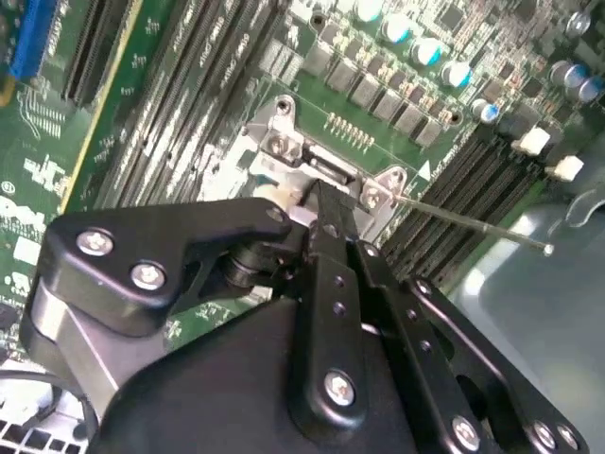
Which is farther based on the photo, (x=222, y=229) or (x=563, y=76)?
(x=563, y=76)

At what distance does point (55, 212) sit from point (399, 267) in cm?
15.9

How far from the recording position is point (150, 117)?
5.68 inches

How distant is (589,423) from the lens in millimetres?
118

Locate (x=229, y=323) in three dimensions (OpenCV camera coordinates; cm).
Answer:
(-1.5, 2.0, 7.6)

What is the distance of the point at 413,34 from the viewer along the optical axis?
5.37 inches

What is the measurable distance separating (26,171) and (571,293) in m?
0.224

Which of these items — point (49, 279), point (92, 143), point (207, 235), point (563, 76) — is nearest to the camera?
point (49, 279)

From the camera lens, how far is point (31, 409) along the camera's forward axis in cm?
23.3

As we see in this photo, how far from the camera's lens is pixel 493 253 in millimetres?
181

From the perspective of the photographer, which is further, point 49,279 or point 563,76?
point 563,76

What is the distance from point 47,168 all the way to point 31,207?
0.021 m

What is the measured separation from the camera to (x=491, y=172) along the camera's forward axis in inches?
6.33

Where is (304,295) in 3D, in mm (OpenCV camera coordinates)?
(1, 17, 89)

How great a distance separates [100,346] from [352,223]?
0.323 ft

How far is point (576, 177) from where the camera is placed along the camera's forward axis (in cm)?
16.0

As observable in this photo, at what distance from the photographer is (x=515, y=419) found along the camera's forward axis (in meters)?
0.084

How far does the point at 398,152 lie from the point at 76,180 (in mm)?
121

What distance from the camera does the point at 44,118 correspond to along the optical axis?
14.5 centimetres

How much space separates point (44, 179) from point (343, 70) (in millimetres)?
130

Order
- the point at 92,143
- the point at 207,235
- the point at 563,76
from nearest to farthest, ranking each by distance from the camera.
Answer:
the point at 207,235 < the point at 92,143 < the point at 563,76

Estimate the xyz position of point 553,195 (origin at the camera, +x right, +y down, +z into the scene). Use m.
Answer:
(0.114, -0.013, 0.167)
